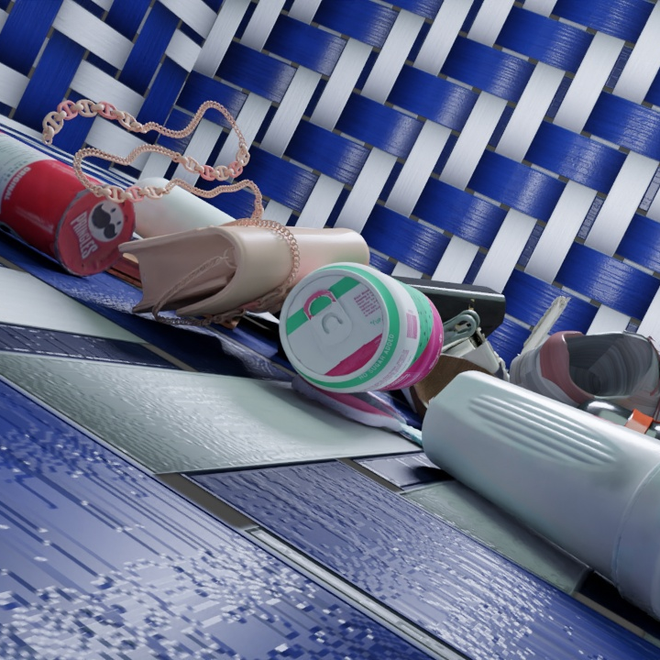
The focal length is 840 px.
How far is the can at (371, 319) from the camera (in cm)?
62.1
